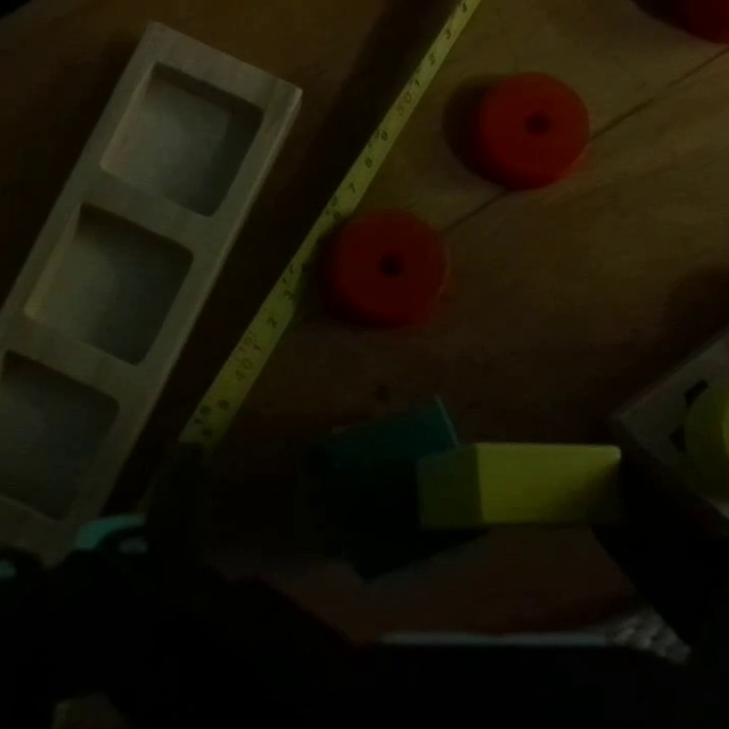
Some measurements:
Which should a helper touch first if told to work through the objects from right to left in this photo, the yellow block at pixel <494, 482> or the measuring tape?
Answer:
the yellow block
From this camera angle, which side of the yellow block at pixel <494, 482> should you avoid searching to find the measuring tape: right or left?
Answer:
right
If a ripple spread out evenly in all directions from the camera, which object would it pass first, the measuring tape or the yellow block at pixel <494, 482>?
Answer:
the yellow block
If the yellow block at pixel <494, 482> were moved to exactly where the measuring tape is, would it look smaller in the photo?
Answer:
yes
